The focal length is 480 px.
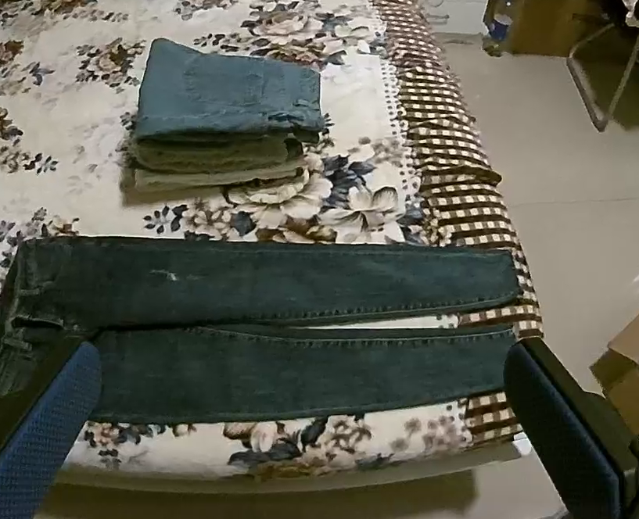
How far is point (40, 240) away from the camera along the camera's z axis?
0.79m

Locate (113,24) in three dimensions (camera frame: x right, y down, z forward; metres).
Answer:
(-0.582, -0.651, 1.150)

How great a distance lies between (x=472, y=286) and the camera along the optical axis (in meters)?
0.79

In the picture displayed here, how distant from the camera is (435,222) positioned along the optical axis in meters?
0.86

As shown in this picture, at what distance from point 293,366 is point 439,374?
231mm

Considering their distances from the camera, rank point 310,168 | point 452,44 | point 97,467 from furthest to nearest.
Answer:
point 452,44
point 310,168
point 97,467

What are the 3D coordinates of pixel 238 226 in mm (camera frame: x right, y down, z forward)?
(-141, -57, 837)

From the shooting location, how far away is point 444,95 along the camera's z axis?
1050 mm

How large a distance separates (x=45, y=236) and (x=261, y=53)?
0.67 metres

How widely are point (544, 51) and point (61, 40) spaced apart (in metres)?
2.03

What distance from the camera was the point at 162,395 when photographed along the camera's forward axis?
2.304ft

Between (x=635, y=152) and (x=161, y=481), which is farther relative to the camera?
(x=635, y=152)

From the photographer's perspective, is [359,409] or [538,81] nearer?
[359,409]

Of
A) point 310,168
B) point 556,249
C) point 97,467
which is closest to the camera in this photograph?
point 97,467

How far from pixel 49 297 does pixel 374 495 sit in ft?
2.73

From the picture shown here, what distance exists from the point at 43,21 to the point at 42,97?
39.1cm

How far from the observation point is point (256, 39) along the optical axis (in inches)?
44.86

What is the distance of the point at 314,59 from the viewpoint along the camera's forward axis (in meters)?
1.09

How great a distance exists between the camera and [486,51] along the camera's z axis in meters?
1.98

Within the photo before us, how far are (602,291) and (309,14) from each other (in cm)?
126.3

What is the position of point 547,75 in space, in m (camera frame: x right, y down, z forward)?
(1.066, -0.819, 1.931)

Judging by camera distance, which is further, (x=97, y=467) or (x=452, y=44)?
(x=452, y=44)

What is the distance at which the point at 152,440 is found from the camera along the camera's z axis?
0.68 m
